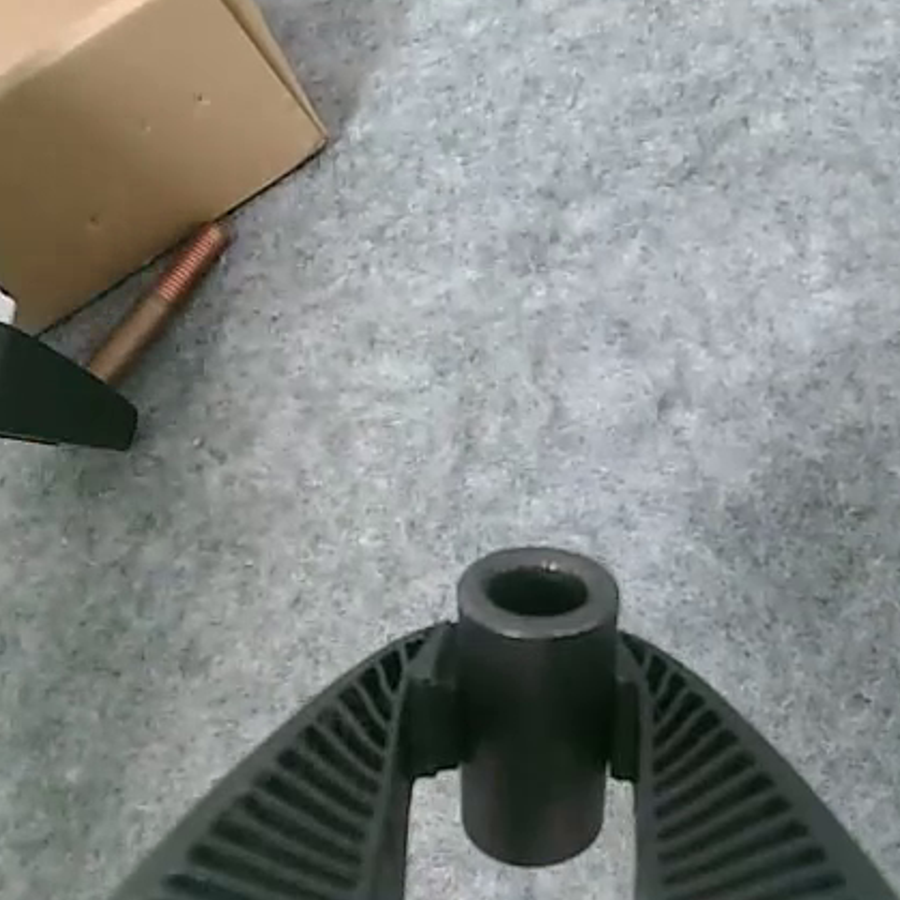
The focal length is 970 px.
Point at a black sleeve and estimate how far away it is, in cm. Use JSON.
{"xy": [535, 744], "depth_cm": 11.7}
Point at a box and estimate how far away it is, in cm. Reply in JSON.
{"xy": [78, 129], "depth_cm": 24.5}
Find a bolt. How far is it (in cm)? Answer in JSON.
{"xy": [160, 325], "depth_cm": 28.2}
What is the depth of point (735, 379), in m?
0.235
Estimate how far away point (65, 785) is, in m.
0.251
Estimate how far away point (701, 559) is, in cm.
22.3
